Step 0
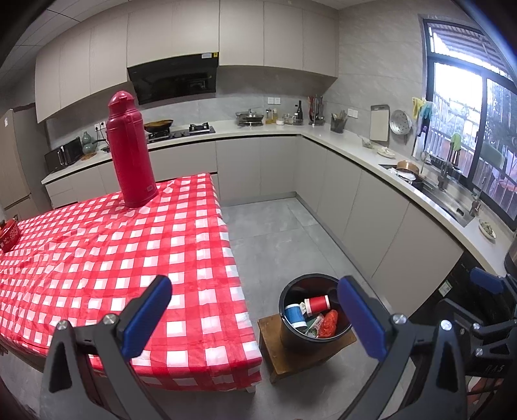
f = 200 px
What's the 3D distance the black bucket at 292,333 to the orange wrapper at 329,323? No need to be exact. Straight line: 18 centimetres.
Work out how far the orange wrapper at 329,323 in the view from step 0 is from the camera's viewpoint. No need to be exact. Around 56 centimetres.
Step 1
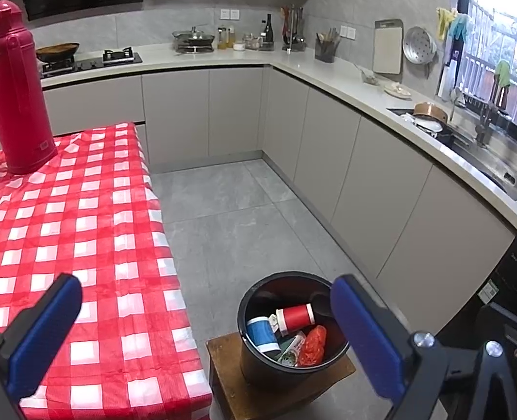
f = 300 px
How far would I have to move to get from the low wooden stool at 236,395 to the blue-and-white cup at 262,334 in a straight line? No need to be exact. Best guess: 21 centimetres.
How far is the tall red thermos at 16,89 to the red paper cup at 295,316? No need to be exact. That's roughly 77 centimetres.
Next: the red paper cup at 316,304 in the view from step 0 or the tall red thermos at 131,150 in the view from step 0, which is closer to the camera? The tall red thermos, by the look of it.
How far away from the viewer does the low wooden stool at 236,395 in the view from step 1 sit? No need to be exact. 63 centimetres.
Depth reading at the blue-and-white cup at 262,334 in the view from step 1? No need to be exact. Approximately 59 centimetres.
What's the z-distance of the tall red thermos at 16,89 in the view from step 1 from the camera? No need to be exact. The camera is 39 centimetres from the tall red thermos at 16,89 in the view from step 1.
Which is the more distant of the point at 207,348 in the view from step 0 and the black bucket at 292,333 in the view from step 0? That would be the black bucket at 292,333 in the view from step 0.
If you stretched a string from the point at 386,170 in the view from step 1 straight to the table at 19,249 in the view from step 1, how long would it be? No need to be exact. It comes to 133 centimetres.
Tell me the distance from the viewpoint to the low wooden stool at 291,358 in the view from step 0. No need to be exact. Depth: 58 centimetres.
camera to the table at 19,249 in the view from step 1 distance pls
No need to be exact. It's roughly 35 centimetres from the lens.
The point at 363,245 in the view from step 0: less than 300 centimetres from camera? Yep.
